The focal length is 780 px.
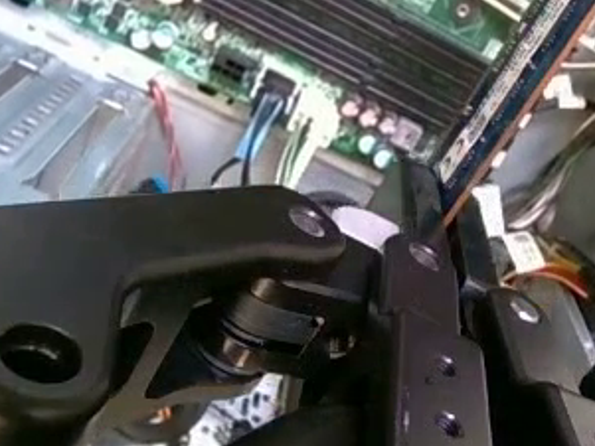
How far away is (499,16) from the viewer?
324 millimetres

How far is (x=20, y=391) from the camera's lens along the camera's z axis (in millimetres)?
66

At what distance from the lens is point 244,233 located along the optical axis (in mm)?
99

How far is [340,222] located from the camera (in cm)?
12.4

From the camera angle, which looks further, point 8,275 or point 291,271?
point 291,271

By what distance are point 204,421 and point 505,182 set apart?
189 millimetres

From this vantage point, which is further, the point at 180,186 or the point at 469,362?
the point at 180,186

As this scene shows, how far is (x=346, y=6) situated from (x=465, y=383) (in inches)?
10.13

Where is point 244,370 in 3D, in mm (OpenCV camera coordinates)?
(-7, 20, 107)

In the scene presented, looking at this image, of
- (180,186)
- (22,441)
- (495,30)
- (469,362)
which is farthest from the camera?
(180,186)

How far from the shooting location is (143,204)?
0.316 ft

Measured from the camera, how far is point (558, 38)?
132 millimetres

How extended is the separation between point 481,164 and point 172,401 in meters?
0.069

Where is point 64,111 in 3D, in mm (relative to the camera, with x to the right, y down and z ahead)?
(-89, -43, 314)

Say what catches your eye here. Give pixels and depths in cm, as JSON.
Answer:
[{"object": "ram", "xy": [562, 26], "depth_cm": 13.3}]

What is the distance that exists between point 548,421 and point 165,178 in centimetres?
29.1

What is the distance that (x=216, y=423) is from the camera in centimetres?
39.8

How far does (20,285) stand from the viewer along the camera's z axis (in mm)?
76
